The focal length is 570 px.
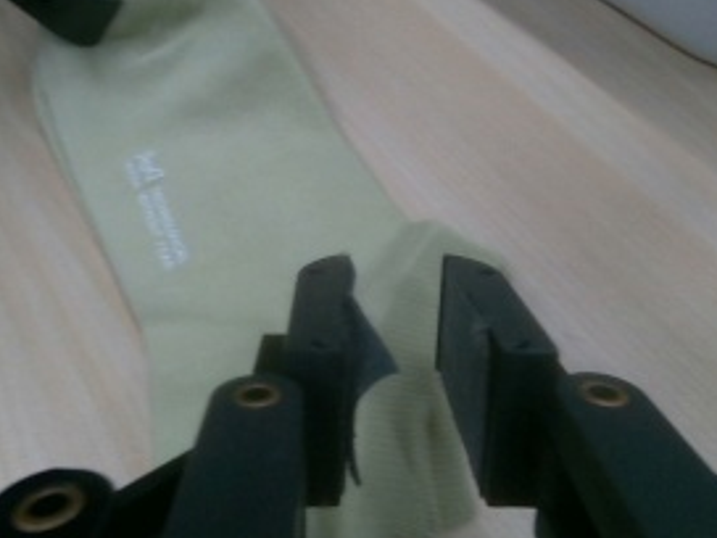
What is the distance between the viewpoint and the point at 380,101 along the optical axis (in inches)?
7.41

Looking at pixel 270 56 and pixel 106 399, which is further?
pixel 270 56

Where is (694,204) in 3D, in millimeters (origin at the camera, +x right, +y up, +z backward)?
(94, 18, -163)

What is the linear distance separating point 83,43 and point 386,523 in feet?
0.574

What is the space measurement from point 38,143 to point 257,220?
8.6 centimetres

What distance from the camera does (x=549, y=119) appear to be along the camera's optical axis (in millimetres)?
180

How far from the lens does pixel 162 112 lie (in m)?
0.189

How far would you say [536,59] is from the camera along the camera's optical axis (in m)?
0.192

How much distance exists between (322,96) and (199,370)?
99 mm

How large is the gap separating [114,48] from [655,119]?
18.0 cm

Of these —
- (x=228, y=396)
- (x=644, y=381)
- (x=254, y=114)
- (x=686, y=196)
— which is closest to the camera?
(x=228, y=396)

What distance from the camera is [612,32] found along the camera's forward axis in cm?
19.6

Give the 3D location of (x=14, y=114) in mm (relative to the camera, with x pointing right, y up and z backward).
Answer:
(-122, 55, -197)

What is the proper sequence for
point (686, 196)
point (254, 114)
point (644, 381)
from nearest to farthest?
1. point (644, 381)
2. point (686, 196)
3. point (254, 114)

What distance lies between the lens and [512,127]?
0.589 ft

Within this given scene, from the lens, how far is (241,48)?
191 mm

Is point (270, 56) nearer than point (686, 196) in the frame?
No

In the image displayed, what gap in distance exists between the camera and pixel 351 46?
202 mm

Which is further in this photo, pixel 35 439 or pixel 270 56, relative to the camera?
pixel 270 56

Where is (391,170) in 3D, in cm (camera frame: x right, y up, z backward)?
(1.0, 3.0, -17.5)

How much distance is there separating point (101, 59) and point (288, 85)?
2.70 inches

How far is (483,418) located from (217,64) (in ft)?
0.520

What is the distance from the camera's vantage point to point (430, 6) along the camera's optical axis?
0.684ft
